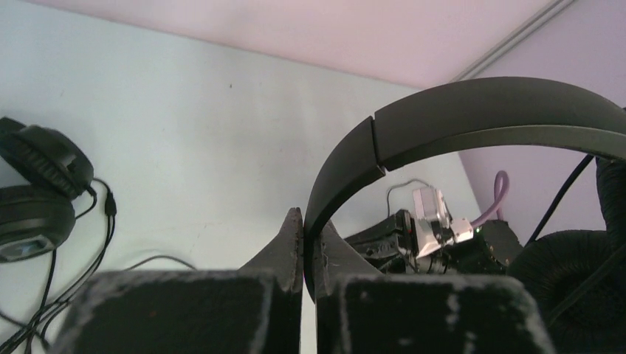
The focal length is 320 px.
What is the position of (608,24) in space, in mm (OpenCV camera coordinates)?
(637, -333, 686)

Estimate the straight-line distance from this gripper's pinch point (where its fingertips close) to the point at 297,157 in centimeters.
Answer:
50.8

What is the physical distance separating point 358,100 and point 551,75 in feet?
1.56

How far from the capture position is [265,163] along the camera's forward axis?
612 millimetres

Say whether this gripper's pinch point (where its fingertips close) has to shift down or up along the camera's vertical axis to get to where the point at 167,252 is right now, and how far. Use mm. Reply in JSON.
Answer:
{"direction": "down", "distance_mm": 94}

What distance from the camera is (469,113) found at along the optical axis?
0.08 meters

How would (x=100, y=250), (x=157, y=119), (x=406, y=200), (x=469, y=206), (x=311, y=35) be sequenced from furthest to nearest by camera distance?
(x=469, y=206) > (x=406, y=200) > (x=311, y=35) > (x=157, y=119) > (x=100, y=250)

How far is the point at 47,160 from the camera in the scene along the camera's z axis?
36.3 cm

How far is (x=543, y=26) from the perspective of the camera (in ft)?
2.59

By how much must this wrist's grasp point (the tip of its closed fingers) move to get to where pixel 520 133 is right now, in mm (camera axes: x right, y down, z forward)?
(51, -28, -75)

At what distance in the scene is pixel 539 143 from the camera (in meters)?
0.08

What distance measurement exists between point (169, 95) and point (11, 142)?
25.5 centimetres

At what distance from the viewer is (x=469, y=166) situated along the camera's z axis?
3.135 feet

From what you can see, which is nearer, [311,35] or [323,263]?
[323,263]

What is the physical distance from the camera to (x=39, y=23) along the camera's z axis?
1.684 feet

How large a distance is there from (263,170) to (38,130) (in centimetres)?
32.9

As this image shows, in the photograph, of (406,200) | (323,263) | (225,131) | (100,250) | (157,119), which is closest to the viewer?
(323,263)

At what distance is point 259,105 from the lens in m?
0.66

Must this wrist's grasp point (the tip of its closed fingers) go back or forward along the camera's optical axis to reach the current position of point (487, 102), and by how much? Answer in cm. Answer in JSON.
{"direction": "back", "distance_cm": 6.9}

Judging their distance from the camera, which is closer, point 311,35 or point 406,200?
point 311,35

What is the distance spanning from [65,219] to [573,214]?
3.182 ft

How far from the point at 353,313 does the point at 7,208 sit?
43.2cm

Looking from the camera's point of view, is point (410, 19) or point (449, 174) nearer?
point (410, 19)

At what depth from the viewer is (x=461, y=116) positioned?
7.9 cm

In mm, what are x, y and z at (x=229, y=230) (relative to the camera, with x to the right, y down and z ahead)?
(-143, 88, 527)

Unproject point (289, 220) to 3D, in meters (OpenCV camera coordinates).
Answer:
(-0.010, 0.017, 0.126)

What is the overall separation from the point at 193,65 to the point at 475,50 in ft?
2.42
